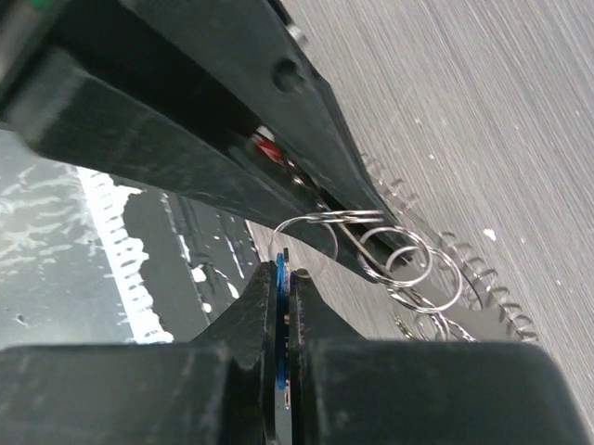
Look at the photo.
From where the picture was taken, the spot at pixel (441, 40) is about 36.5 cm away.
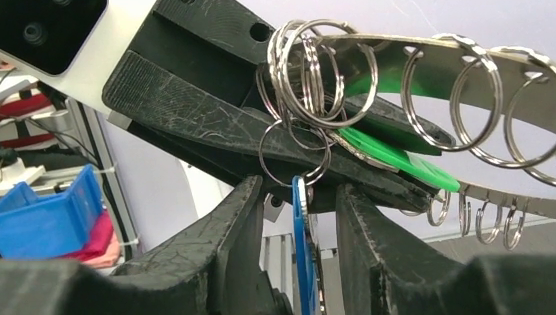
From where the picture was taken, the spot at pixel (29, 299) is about 3.5 cm away.
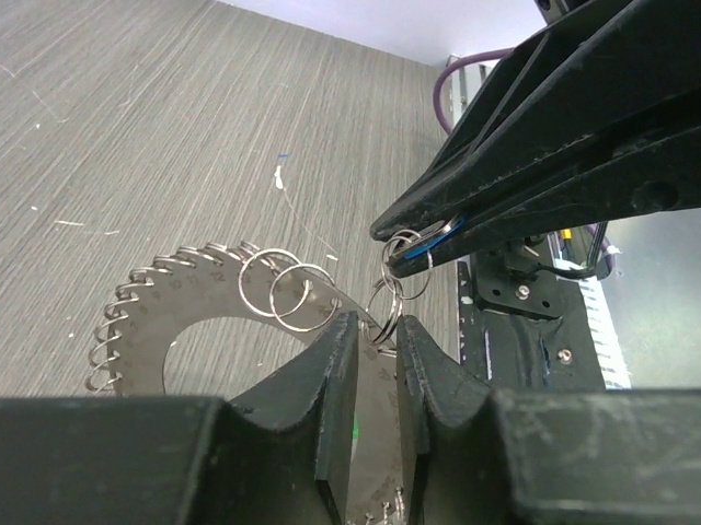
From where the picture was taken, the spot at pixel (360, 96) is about 49.8 cm away.
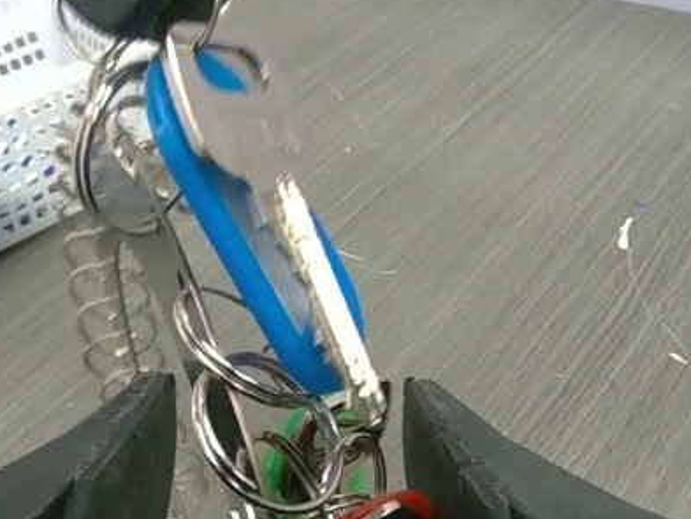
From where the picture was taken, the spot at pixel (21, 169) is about 39.9 cm away.
